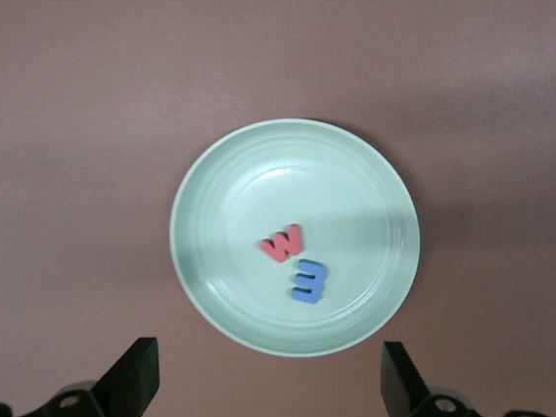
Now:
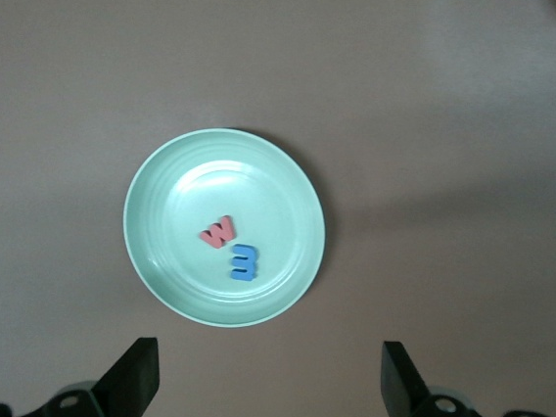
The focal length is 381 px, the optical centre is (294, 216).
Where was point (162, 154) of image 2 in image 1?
[227, 143]
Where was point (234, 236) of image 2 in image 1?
[301, 249]
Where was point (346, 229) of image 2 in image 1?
[436, 254]
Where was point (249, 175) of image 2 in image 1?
[329, 179]
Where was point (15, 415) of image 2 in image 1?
on the gripper
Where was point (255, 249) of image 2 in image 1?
[325, 267]
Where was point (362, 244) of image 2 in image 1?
[454, 273]
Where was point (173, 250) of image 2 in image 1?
[225, 258]
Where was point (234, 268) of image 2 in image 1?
[296, 287]
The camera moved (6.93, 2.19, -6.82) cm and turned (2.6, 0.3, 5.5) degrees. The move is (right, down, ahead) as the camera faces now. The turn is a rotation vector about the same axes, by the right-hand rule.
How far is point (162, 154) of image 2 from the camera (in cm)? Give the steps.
In image 1: (227, 143)
Lens distortion: small
Without the rotation = (227, 143) rotated by (-2.6, -0.3, -5.5) degrees = (220, 167)
Shift in x = 220 - 162 = 58 px
Pixels from centre = 220 - 294 = -74 px
Depth = (focal length · move right - pixels from centre · move ahead) / shift = (381 · 6.93 - (-74) · (-6.82)) / 58 = (2640.33 - 504.68) / 58 = 2135.65 / 58 = 36.8 cm
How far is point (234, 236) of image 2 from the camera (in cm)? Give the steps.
In image 1: (301, 249)
Lens distortion: small
Without the rotation = (301, 249) rotated by (-2.6, -0.3, -5.5) degrees = (303, 266)
Shift in x = 303 - 234 = 69 px
Pixels from centre = 303 - 294 = 9 px
Depth = (focal length · move right - pixels from centre · move ahead) / shift = (381 · 6.93 - 9 · (-6.82)) / 69 = (2640.33 - (-61.38)) / 69 = 2701.71 / 69 = 39.2 cm
